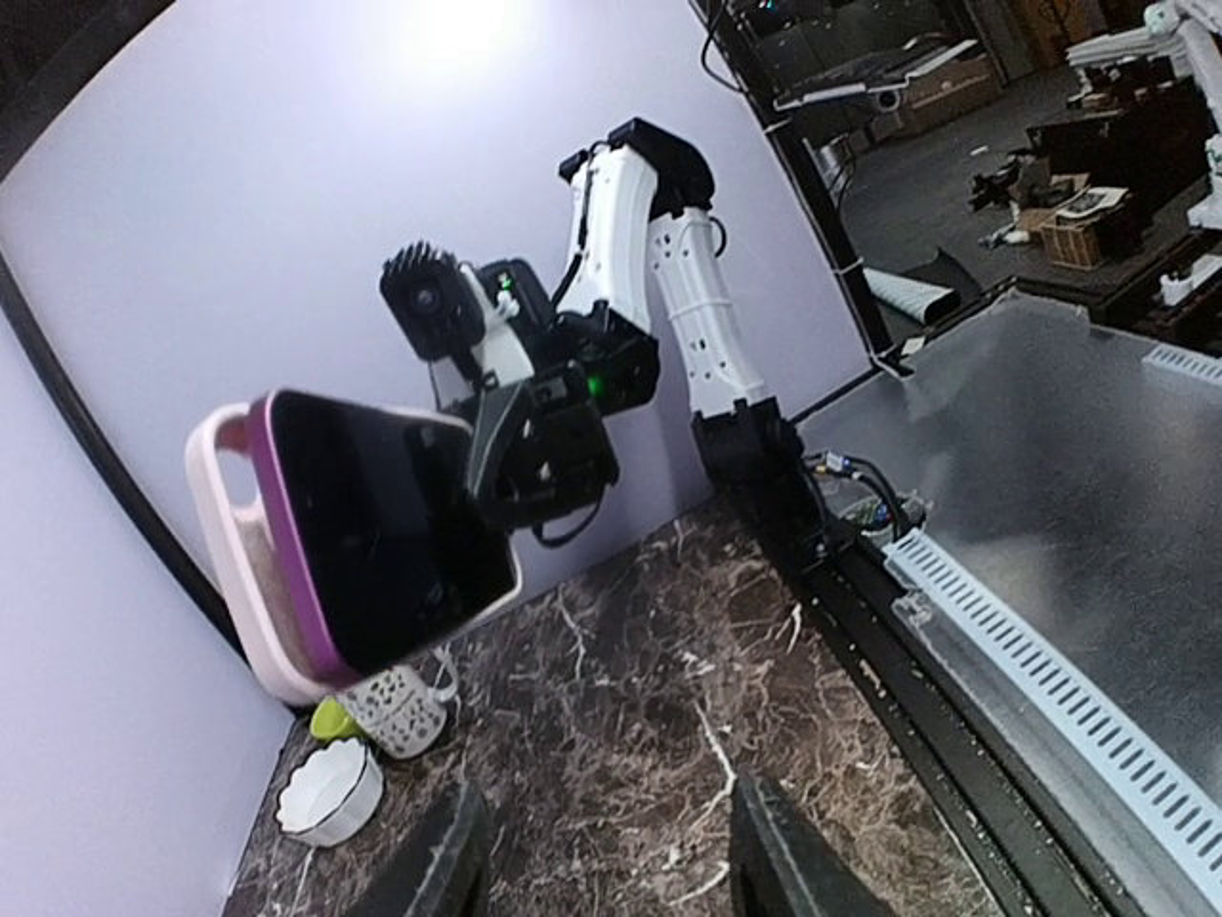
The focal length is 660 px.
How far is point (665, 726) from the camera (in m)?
0.51
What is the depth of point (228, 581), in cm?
13.1
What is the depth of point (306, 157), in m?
0.68
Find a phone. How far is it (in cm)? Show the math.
Location: (392, 564)
Endpoints: (338, 400), (427, 649)
Span in pixels = √((427 − 338)² + (649 − 400)²) = 264 px
Real span ≈ 7.1 cm
Depth = focal length × real span / span in pixels = 660 × 7.1 / 264 = 17.8 cm
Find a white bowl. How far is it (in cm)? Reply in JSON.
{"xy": [329, 801], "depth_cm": 57.5}
